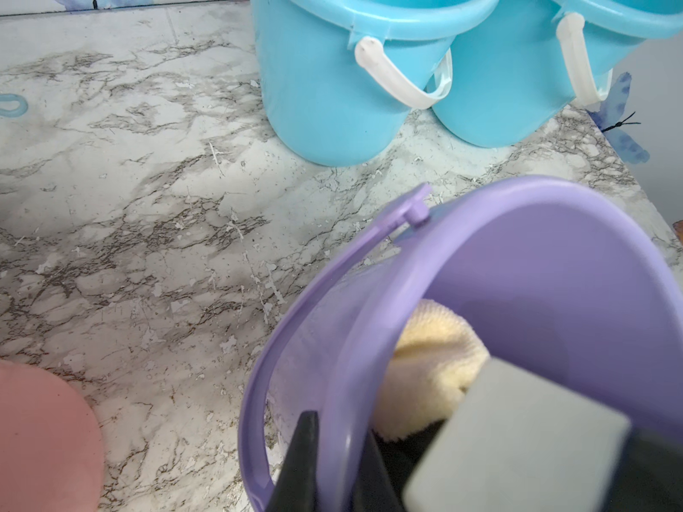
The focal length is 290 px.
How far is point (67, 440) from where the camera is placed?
7.96 inches

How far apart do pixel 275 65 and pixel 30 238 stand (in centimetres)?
26.7

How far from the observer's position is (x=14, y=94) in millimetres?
288

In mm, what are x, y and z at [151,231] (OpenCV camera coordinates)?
(-189, -23, 275)

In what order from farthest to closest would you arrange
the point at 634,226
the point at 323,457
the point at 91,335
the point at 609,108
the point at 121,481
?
1. the point at 609,108
2. the point at 91,335
3. the point at 121,481
4. the point at 634,226
5. the point at 323,457

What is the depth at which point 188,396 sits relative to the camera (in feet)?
0.783

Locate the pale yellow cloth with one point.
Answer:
(431, 349)

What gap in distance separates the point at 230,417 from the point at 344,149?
26.4cm

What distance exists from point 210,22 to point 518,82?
385 millimetres

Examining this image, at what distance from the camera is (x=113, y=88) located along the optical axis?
0.316m

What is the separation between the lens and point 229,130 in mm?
332

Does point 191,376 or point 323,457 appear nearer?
point 323,457

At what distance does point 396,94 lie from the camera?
21.0 cm

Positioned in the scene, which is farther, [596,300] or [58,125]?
[58,125]

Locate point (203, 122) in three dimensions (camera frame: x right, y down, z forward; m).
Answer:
(-0.161, -0.145, 0.327)

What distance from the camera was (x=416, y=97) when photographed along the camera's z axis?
219 mm

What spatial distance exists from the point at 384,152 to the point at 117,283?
0.323 meters

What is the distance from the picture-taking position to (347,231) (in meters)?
0.324
